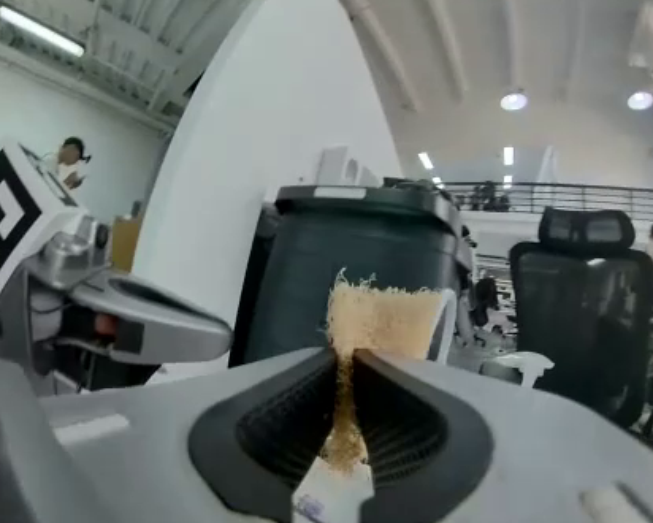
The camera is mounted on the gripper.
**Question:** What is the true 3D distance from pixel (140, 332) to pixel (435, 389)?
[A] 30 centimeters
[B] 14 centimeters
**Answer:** [B]

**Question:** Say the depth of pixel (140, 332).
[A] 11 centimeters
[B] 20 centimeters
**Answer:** [A]

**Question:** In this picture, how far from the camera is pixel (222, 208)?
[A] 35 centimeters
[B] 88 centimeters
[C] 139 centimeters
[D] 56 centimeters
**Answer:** [D]

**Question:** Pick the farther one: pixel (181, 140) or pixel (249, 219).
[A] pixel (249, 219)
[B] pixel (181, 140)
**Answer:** [A]

